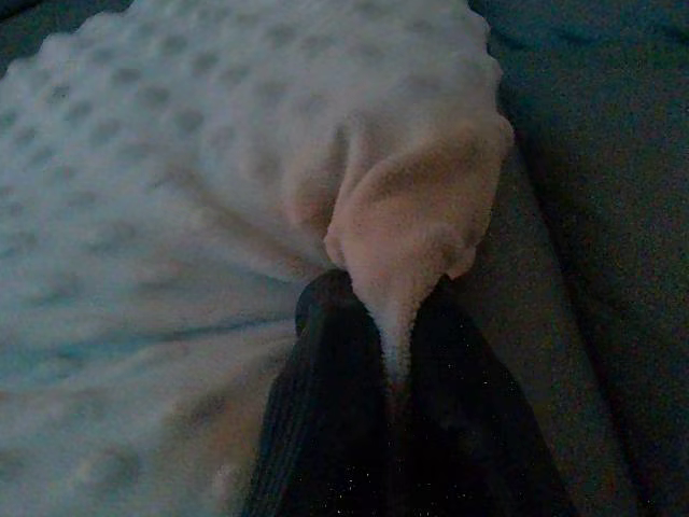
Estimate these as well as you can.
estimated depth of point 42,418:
9.3 centimetres.
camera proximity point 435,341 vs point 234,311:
Point 435,341.
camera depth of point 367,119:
10.1 centimetres.
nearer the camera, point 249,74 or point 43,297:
Point 43,297.
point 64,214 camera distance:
13.0 centimetres.
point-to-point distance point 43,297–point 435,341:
10.5 centimetres.
